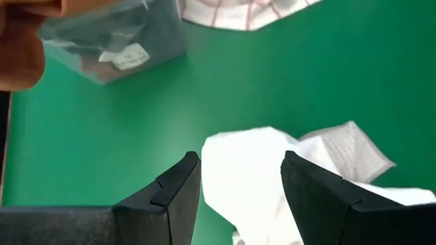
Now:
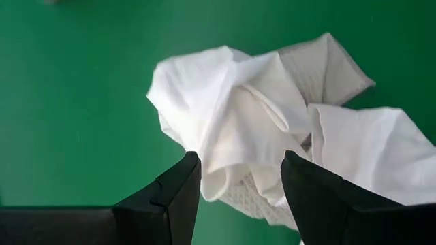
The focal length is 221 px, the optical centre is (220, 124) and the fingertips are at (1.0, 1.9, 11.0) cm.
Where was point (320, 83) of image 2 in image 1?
[352, 163]
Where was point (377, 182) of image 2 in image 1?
out of view
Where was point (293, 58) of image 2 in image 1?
[326, 139]
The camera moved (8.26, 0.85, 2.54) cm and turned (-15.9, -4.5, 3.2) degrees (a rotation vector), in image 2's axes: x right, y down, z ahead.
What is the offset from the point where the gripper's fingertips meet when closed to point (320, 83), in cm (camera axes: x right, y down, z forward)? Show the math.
Same point in image 1: (352, 163)
Lens distortion: small
Corrected for the turn = (352, 163) rotated by (15.9, 4.5, -3.2) degrees = (376, 93)
Shift in x = 376 - 320 = 56 px
Pixels from centre = 376 - 220 = 156 px
Depth = (focal length · move right - pixels from centre · move ahead) / shift = (221 · 8.26 - 156 · 2.54) / 56 = (1825.46 - 396.24) / 56 = 1429.22 / 56 = 25.5 cm
Right of the camera ≈ 11.7 cm
Down from the camera ≈ -4.8 cm
From the fingertips = (right, down, depth) - fingertips = (11.7, -4.8, 25.5) - (1.0, 1.9, 11.0) = (10.7, -6.7, 14.5) cm
Between the fingers? no
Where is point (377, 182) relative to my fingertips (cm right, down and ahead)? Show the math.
Same point in image 1: out of view, so can't triangulate
Estimated depth ≈ 19.3 cm
Right of the camera ≈ 13.9 cm
Down from the camera ≈ 5.1 cm
From the fingertips = (right, down, depth) - fingertips = (13.9, 5.1, 19.3) - (1.0, 1.9, 11.0) = (12.9, 3.2, 8.3) cm
Between the fingers? no
